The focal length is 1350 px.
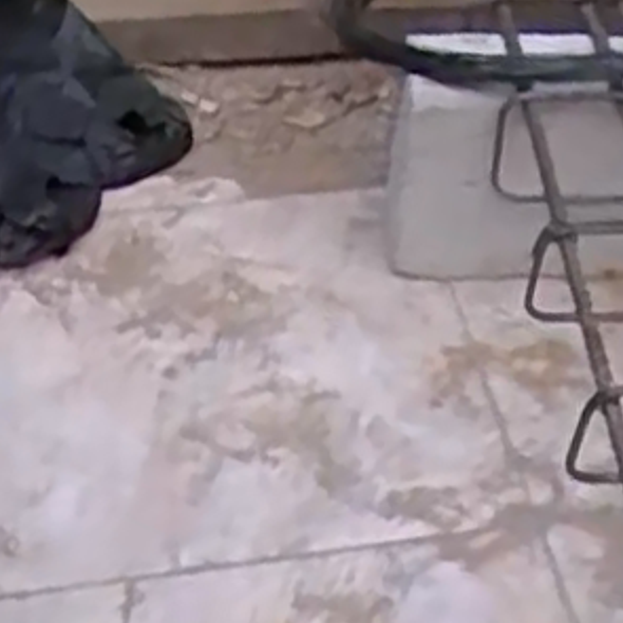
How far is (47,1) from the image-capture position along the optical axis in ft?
4.487

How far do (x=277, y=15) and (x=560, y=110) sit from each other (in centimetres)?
47.7

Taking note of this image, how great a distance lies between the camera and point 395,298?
1.189 meters

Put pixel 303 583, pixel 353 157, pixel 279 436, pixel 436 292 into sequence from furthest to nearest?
pixel 353 157, pixel 436 292, pixel 279 436, pixel 303 583

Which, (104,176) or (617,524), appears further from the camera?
(104,176)

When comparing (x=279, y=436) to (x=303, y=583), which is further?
(x=279, y=436)

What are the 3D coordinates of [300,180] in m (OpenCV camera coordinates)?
(-0.011, -0.131, 1.341)

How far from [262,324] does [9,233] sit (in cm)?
24.1

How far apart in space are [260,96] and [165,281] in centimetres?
31.7

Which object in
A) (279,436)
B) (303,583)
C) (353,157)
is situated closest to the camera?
(303,583)

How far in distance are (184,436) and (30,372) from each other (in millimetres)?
141

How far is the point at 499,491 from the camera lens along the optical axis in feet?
3.384

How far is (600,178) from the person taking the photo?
1.085 meters

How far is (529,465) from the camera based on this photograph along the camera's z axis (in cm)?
104.4

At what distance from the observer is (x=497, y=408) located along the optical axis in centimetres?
109.2

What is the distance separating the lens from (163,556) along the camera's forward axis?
980 millimetres

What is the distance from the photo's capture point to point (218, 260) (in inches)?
47.79

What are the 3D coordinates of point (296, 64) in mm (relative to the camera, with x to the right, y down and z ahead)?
(-16, -267, 1447)

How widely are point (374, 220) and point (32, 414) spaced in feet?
1.233

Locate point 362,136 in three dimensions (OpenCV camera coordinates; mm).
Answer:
(52, -181, 1382)

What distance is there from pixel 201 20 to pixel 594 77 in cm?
53.2

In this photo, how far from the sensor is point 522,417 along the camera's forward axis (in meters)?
1.103

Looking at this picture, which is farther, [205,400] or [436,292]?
[436,292]
